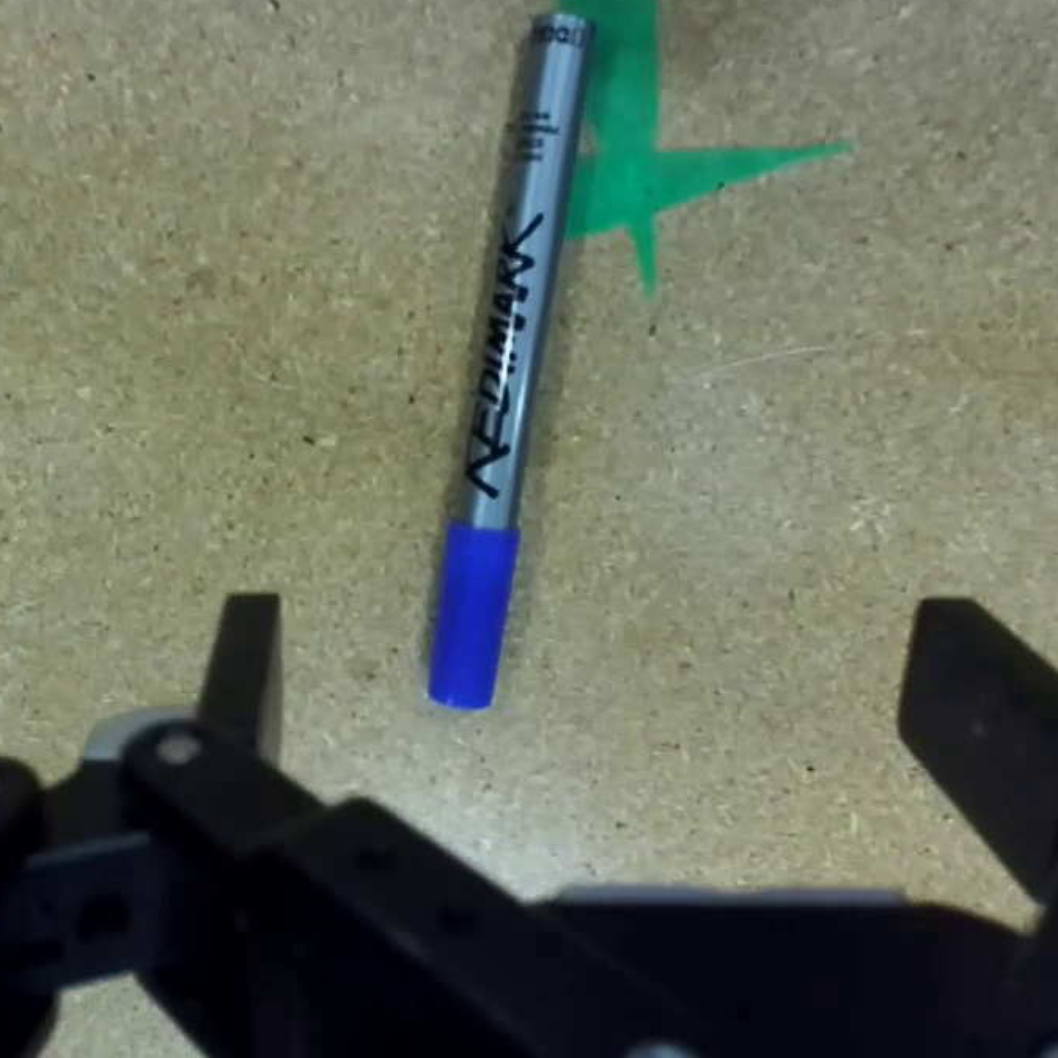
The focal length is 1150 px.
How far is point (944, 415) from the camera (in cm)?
29.7
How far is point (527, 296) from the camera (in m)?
0.274
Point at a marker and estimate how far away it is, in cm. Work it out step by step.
Location: (543, 135)
Opposite edges: (457, 706), (560, 14)
Size in the image = √((560 - 457)² + (706 - 14)²) = 700 px
Real size ≈ 16.8 cm
Depth = focal length · real size / size in the image = 1150 · 16.8 / 700 = 27.6 cm
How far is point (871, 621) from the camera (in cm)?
30.5
